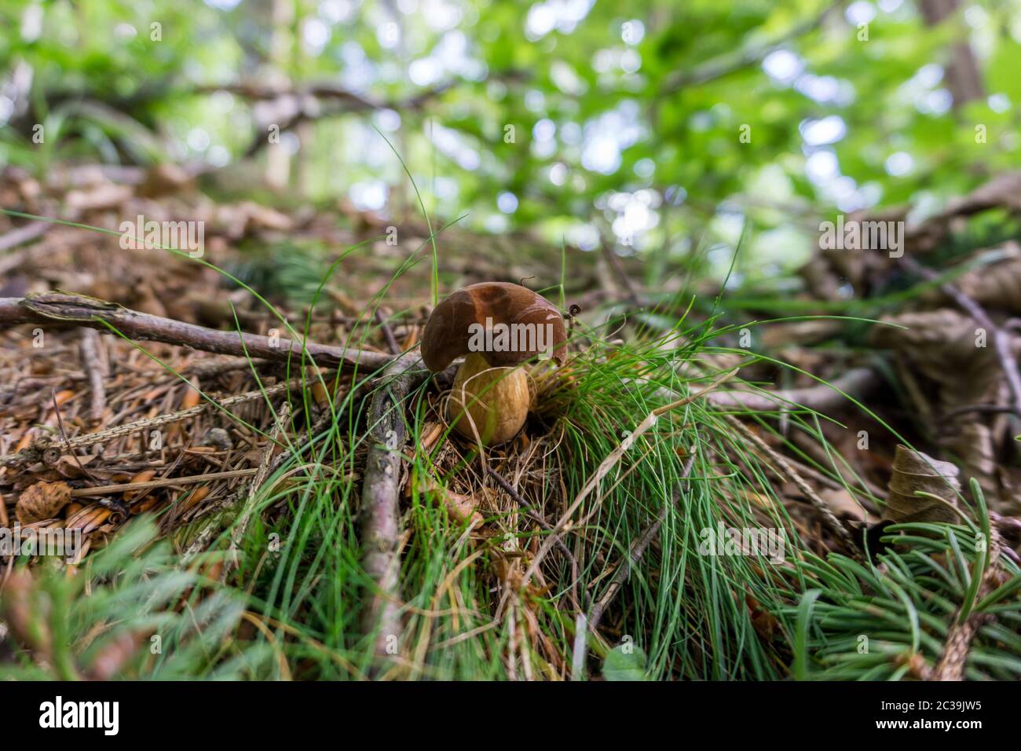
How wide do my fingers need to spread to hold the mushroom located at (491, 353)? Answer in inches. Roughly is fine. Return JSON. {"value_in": 2}
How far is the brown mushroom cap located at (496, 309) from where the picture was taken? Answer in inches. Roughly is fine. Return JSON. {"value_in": 10}
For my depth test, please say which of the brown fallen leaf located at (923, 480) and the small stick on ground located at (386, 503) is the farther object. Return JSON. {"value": "brown fallen leaf"}
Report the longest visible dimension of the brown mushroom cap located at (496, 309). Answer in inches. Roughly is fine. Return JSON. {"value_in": 2}
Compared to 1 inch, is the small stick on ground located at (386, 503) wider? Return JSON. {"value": false}
